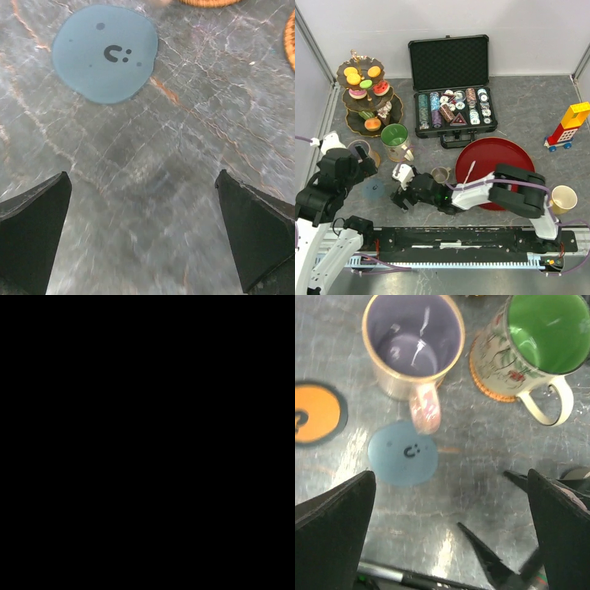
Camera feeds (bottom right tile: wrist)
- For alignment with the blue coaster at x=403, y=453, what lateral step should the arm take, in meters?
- 0.061 m to the left.
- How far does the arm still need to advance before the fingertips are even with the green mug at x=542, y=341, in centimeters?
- 24.0 cm.
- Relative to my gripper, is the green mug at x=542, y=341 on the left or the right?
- Right.
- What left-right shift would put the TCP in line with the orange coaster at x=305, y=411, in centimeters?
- 17.3 cm to the left.
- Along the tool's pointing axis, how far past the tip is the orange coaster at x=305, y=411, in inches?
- 5.9 in.
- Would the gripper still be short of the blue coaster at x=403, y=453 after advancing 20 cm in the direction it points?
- No.
